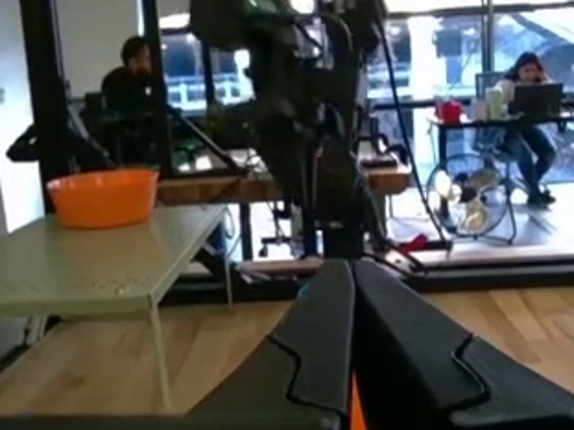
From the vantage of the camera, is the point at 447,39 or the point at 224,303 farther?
the point at 447,39

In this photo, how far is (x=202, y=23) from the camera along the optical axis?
0.521 metres

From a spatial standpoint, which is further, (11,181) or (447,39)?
(447,39)

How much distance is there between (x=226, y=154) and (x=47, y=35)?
1.335 m

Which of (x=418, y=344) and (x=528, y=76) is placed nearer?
(x=418, y=344)

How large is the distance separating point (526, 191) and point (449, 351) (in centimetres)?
442.3

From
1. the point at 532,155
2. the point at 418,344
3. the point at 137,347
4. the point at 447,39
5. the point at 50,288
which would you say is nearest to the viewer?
the point at 418,344

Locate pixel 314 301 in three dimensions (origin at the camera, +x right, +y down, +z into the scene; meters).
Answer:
(0.004, 0.012, 0.088)

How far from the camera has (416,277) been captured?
0.781 meters

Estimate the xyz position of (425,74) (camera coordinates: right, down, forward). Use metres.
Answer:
(1.015, -1.027, 4.333)

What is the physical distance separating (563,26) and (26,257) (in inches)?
177.59

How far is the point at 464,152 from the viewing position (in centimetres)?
400.8

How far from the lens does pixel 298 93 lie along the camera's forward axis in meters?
0.575

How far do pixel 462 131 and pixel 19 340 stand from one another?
3.604 metres

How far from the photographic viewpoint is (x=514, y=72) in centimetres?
370.8

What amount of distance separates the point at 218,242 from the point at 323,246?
145 mm

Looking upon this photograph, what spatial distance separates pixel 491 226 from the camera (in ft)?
13.326

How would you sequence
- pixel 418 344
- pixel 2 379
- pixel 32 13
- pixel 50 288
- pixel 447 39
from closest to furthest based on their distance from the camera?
pixel 418 344 → pixel 50 288 → pixel 2 379 → pixel 32 13 → pixel 447 39

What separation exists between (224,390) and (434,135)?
406.3cm

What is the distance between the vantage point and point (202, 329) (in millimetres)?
705

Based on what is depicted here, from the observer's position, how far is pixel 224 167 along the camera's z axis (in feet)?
6.493

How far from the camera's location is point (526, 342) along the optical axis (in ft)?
1.997

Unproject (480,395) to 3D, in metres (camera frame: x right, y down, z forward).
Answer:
(0.020, 0.019, 0.062)
